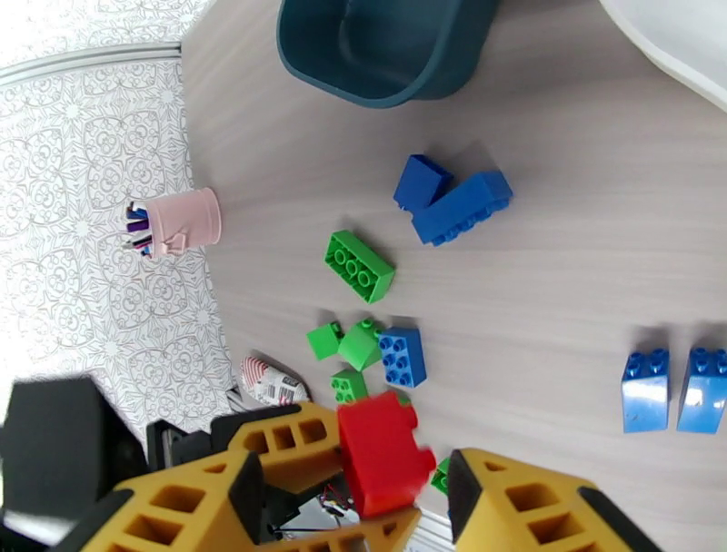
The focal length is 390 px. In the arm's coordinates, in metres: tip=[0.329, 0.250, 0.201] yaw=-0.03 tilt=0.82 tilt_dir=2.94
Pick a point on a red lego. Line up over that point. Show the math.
Red lego: at (383, 455)
Going straight down, the gripper lands at: (400, 448)
Offset right in the picture ≈ -0.003 m
Offset up in the picture ≈ -0.003 m
Picture right, in the arm's axes = (cos(yaw), sin(yaw)) = (cos(-0.03), sin(-0.03)) = (1.000, -0.030)
Picture up, in the arm's axes = (-sin(yaw), cos(yaw)) = (0.030, 1.000)
Move = offset right * picture right + offset up * picture up = -0.003 * (1.000, -0.030) + (-0.003) * (0.030, 1.000) = (-0.003, -0.003) m
Target = tip + move = (0.329, 0.250) + (-0.003, -0.003) = (0.326, 0.247) m
Distance to move = sqrt((-0.003)^2 + (-0.003)^2) = 0.004 m
Lined up before moving (within 0.02 m)? 0.004 < 0.02, so yes
